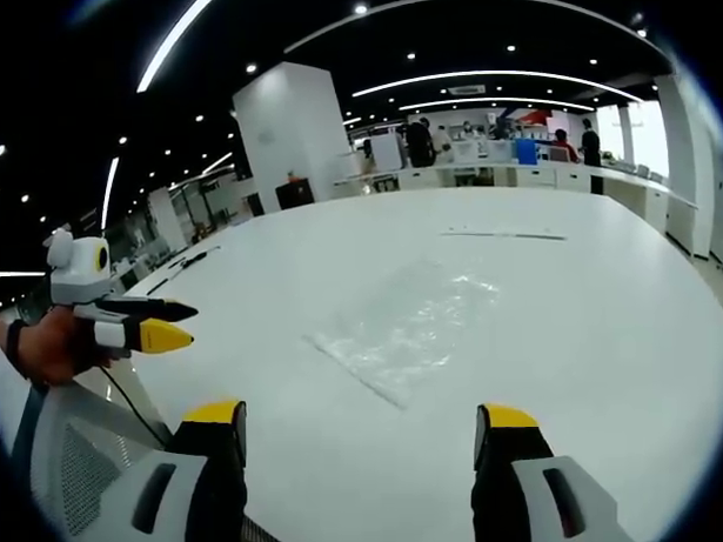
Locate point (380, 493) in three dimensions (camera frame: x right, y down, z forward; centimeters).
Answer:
(1.4, 15.7, 12.3)

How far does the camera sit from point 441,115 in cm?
517.1

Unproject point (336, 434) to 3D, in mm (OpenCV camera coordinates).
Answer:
(-21, 138, 177)

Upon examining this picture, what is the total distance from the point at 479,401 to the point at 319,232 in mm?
686

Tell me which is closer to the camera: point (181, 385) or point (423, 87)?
point (181, 385)

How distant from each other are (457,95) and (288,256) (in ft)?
19.61

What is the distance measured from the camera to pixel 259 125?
228.4cm

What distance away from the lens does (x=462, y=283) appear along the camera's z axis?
0.34 meters

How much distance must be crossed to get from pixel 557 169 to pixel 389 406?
94.62 inches

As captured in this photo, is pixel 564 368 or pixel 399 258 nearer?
pixel 564 368

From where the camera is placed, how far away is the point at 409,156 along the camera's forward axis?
2240 millimetres

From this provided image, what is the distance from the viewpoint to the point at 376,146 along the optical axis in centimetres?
218.3

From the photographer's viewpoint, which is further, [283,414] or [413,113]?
[413,113]

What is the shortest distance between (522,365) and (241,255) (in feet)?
2.69

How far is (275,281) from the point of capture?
50.4 centimetres

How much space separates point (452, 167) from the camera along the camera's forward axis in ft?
6.47

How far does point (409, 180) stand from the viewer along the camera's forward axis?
2.18 m

